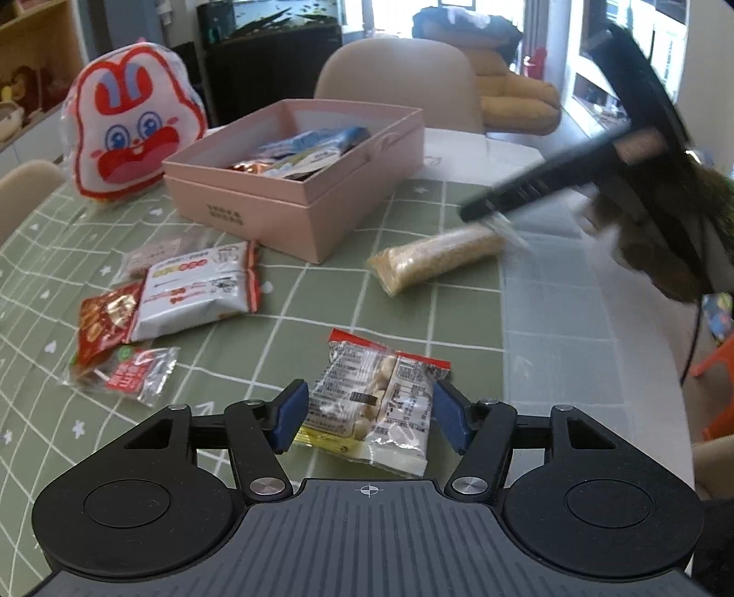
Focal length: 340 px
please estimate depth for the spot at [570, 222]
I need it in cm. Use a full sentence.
The depth at the spot at [570, 222] is 28.5cm.
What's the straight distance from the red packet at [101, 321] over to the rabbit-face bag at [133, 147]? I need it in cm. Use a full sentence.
From the red packet at [101, 321] to the rabbit-face bag at [133, 147] it is 26.6cm.
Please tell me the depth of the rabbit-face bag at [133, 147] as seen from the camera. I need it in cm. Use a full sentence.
The distance between the lens and the rabbit-face bag at [133, 147] is 33.1cm.
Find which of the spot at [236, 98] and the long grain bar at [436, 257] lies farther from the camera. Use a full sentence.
Of the spot at [236, 98] and the long grain bar at [436, 257], the more distant from the viewpoint is the spot at [236, 98].
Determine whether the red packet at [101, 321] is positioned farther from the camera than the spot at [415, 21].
no
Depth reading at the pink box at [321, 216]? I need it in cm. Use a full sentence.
The pink box at [321, 216] lies at roughly 23.1cm from the camera.
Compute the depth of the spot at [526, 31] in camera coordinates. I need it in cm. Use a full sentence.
The depth at the spot at [526, 31] is 283.8cm.
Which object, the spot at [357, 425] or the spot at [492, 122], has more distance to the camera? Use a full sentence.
Measured from the camera, the farther of the spot at [357, 425] and the spot at [492, 122] is the spot at [492, 122].
